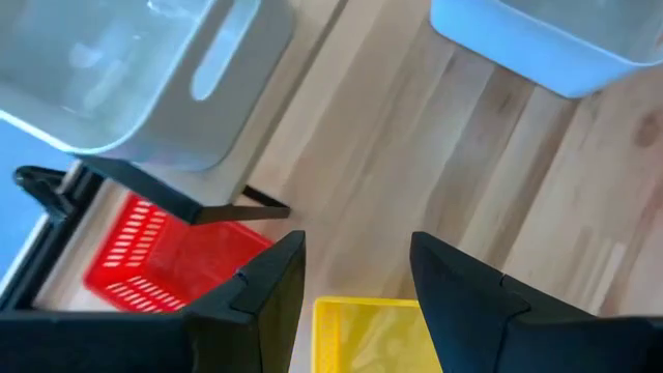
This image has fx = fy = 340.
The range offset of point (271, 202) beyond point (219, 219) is 0.152 m.
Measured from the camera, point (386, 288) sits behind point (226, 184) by 0.123 m.
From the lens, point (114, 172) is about 0.169 m away.
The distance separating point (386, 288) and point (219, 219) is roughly 0.192 m.
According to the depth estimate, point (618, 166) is 0.313 m from the camera.
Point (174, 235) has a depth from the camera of 0.347 m.
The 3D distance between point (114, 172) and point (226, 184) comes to 0.057 m.
